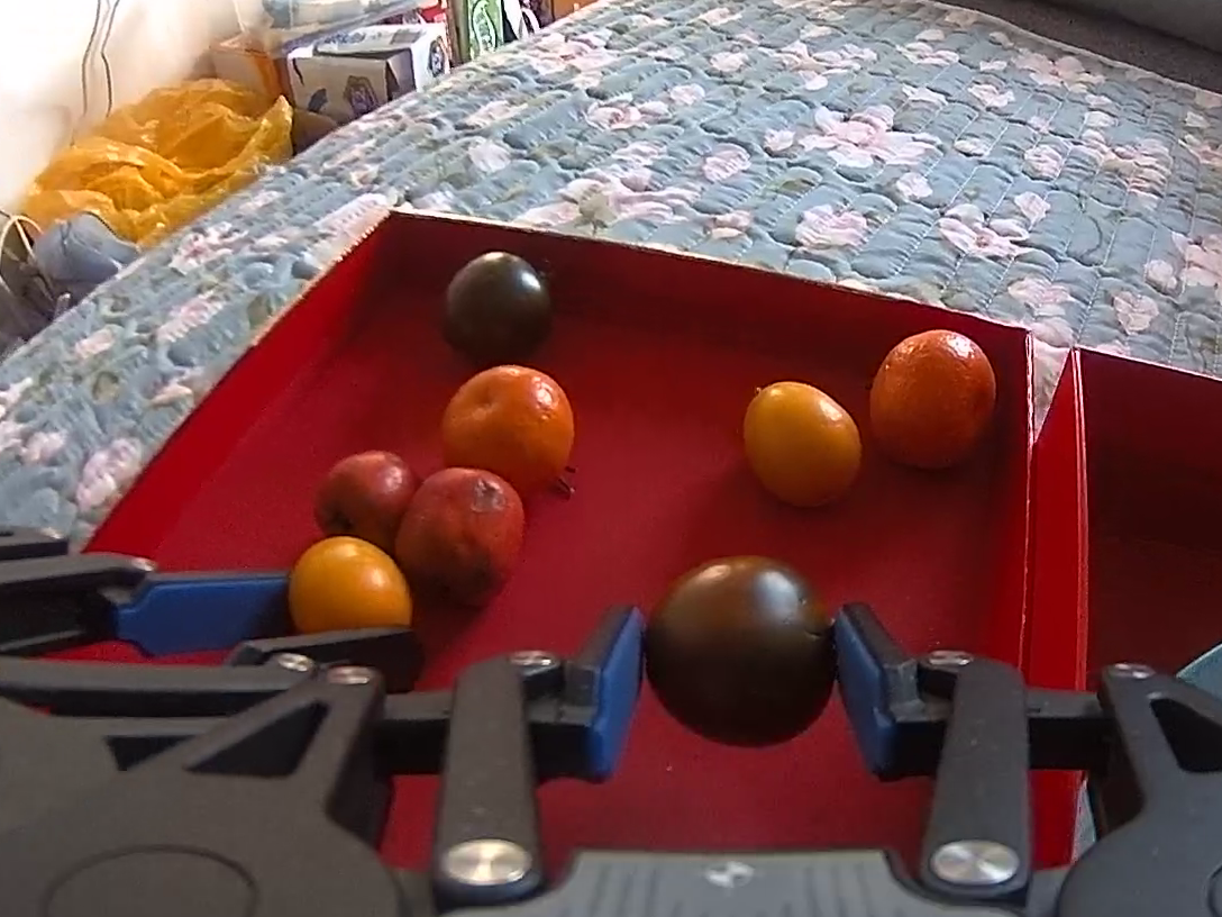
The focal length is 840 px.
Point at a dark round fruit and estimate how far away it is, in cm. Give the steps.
Pixel: (740, 651)
Edges: (740, 556), (740, 746)
Apparent span = 746 - 556 = 190 px
Physical span ≈ 3.0 cm
Distance = focal length · physical span / apparent span = 840 · 3.0 / 190 = 13.3 cm
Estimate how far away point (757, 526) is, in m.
0.238
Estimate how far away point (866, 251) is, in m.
0.347
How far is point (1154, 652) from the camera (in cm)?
20.3
